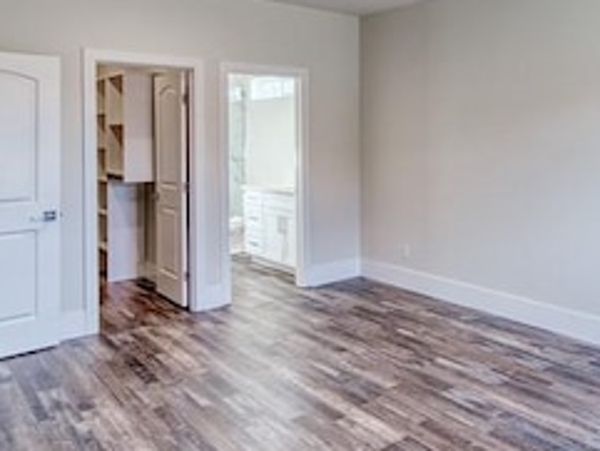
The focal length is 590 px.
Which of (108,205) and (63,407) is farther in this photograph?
(108,205)

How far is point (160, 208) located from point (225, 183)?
0.94m

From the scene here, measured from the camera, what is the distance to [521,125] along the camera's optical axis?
4339 mm

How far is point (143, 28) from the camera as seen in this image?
502cm

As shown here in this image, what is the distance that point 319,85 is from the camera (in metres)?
5.89

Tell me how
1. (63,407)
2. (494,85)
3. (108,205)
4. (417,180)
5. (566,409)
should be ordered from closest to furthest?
(566,409), (63,407), (494,85), (417,180), (108,205)

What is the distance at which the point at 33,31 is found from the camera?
4.69 metres

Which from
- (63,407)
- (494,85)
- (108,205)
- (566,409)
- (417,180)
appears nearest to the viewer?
(566,409)

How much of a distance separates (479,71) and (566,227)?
152 cm

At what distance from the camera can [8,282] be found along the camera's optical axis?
4.72 metres

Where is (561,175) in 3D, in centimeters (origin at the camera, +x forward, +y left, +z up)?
(406, -195, 35)

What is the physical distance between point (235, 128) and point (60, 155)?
4.41 metres

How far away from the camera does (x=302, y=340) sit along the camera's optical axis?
15.1 ft

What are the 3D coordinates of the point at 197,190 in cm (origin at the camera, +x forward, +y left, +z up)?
(546, 78, 34)

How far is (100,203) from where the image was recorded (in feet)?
23.9

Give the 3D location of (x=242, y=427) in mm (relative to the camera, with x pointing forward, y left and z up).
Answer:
(3410, 223, -1004)

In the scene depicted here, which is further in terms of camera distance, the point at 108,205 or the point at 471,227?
the point at 108,205

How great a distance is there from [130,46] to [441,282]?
10.7ft

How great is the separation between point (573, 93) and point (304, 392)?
2677mm

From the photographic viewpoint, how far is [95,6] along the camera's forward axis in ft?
15.9

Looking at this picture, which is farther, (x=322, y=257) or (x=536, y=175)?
(x=322, y=257)

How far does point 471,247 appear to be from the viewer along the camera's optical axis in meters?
4.98

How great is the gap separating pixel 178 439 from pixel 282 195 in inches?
153
